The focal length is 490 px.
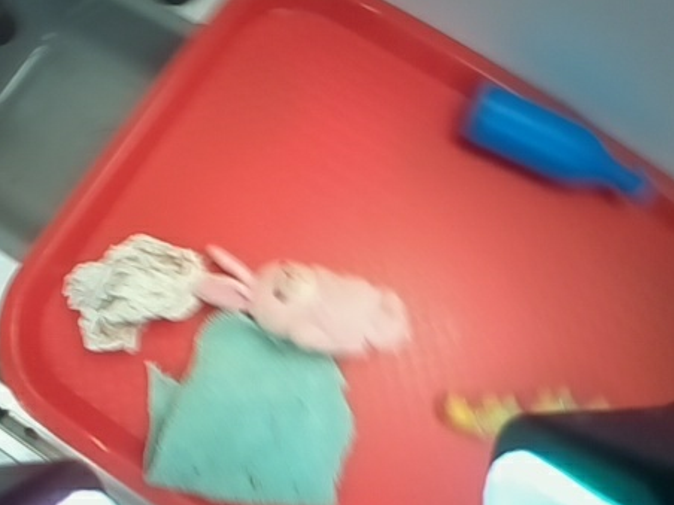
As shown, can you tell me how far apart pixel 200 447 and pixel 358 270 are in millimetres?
123

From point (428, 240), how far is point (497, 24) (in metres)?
0.133

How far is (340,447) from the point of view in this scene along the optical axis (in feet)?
0.790

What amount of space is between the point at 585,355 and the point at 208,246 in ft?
0.714

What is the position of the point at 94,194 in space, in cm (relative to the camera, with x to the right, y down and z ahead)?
(-13.0, -3.2, 25.8)

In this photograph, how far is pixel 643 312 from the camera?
287 millimetres

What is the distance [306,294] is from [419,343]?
74mm

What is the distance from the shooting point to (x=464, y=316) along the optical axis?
0.893 feet

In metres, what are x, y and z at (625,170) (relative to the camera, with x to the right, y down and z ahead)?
(0.170, -0.049, 0.294)

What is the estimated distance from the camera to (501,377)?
26.5 centimetres

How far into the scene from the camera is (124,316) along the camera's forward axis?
0.218 m

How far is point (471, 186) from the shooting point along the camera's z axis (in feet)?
0.964

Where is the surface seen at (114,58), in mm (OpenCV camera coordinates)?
(-135, -119, 295)

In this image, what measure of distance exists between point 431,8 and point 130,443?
0.980ft

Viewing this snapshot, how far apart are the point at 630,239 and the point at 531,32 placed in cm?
13.5

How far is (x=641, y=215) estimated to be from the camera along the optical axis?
0.303 metres

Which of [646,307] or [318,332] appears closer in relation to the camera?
[318,332]

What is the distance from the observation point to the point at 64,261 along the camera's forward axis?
0.251 metres

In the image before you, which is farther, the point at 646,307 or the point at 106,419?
the point at 646,307

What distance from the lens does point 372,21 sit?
1.009ft
